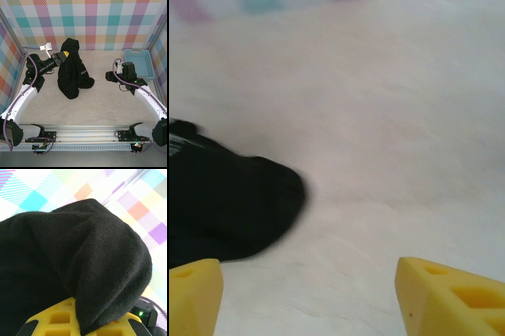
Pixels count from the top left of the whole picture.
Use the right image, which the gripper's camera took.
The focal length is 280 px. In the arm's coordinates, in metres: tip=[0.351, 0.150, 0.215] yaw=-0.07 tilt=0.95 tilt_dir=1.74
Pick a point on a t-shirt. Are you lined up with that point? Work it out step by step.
T-shirt: pixel (188, 203)
Where the gripper would land if lowered straight down: (374, 291)
Gap right in the image ≈ -0.139 m
Gap up in the image ≈ 0.069 m
Image right, in the arm's axes = (cos(yaw), sin(yaw)) = (cos(-0.07), sin(-0.07)) = (0.998, -0.070)
Image up, in the arm's axes = (-sin(yaw), cos(yaw)) = (0.070, 0.998)
Move = gap right · image right + gap up · image up = -0.139 · (0.998, -0.070) + 0.069 · (0.070, 0.998) = (-0.134, 0.079) m
Target = tip + move = (0.351, 0.150) + (-0.134, 0.079) = (0.217, 0.229) m
Distance to move = √((-0.134)² + 0.079²) = 0.156 m
Lined up (within 0.02 m)? 0.156 ≥ 0.02, so no
